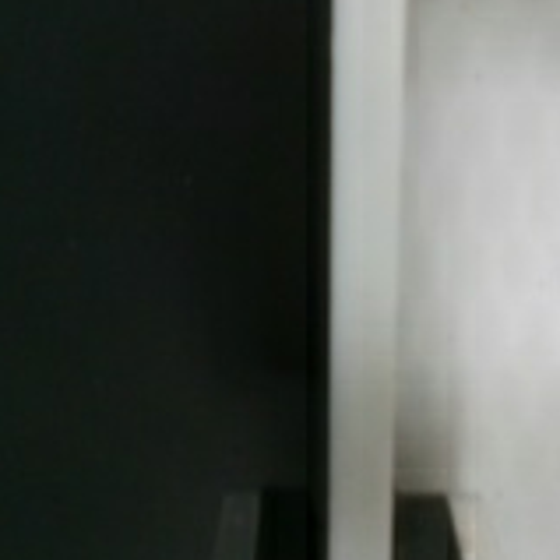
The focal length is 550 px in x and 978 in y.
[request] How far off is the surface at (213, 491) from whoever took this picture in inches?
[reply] Depth: 3.8 inches.
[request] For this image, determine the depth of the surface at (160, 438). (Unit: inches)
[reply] Looks like 3.8 inches.
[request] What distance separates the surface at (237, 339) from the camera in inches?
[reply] Maybe 3.6 inches.
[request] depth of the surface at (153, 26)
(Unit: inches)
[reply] The depth is 3.3 inches.
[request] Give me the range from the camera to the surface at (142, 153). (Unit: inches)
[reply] Roughly 3.4 inches.
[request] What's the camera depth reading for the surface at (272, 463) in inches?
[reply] Depth: 3.8 inches.
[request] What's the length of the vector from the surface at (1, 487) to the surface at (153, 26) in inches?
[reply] Best guess: 2.2 inches.
